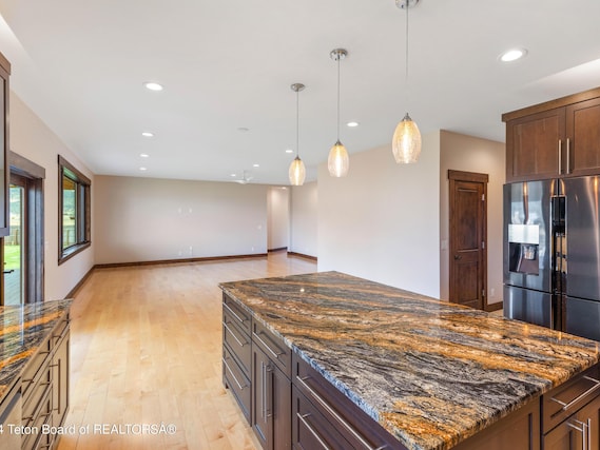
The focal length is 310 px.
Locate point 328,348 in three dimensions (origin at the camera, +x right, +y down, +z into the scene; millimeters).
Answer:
(121, 524, 1306)

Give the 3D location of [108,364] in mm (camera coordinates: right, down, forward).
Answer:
(-1908, 1384, 3080)

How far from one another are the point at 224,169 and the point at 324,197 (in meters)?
2.61

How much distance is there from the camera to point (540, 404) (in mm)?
1060

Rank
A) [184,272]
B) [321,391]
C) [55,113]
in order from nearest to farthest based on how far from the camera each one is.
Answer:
[321,391]
[55,113]
[184,272]

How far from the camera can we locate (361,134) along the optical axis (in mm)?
4293

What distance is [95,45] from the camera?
2.12 m

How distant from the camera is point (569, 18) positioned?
180cm

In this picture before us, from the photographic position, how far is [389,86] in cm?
276

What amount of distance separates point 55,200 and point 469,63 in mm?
5366

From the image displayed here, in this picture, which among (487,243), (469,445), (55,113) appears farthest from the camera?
(487,243)

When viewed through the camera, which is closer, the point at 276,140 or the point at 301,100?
the point at 301,100

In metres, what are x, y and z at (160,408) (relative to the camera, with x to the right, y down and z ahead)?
(-1.07, 1.42, 2.39)

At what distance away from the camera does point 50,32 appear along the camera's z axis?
196 cm

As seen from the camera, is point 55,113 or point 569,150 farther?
point 55,113

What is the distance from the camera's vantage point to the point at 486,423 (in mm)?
847

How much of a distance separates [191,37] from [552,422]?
2.70 meters

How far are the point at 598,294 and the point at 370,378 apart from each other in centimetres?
239

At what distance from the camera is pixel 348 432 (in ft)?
3.40

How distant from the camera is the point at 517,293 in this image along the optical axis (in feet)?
9.45

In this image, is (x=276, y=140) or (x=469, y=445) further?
(x=276, y=140)

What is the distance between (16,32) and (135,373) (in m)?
2.79

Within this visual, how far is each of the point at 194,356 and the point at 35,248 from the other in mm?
2413
